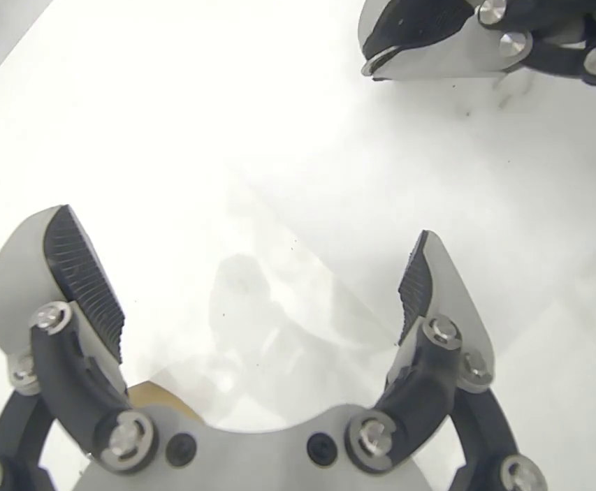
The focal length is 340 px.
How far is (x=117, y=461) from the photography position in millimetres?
54

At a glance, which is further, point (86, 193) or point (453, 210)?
point (86, 193)

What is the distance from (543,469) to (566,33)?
0.571 feet

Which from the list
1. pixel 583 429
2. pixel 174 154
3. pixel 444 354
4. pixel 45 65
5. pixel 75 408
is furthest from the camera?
pixel 45 65

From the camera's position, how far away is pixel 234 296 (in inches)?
7.76

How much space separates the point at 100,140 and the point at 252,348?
19.3 cm

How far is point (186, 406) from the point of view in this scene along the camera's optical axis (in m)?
0.19

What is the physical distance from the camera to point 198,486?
5.5 centimetres

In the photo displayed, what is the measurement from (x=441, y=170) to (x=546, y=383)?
10.8cm

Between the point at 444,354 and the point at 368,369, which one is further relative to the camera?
the point at 368,369

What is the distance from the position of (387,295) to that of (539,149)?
10.1 centimetres

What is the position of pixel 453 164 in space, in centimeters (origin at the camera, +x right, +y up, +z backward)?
(7.9, 4.1, -17.5)

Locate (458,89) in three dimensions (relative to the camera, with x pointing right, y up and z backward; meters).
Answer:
(0.085, 0.083, -0.178)

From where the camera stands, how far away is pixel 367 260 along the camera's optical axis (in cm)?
18.1

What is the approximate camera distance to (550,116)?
16.7 centimetres

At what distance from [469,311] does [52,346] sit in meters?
0.11

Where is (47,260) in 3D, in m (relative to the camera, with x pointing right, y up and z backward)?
(-0.064, -0.004, -0.078)

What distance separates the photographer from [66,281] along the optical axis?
0.08 meters

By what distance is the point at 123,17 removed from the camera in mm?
249

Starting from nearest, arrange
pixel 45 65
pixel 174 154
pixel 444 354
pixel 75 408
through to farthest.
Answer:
pixel 75 408, pixel 444 354, pixel 174 154, pixel 45 65

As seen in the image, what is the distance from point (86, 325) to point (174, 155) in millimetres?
166

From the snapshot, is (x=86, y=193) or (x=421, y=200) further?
(x=86, y=193)

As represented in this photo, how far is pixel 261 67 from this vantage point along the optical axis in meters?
0.21
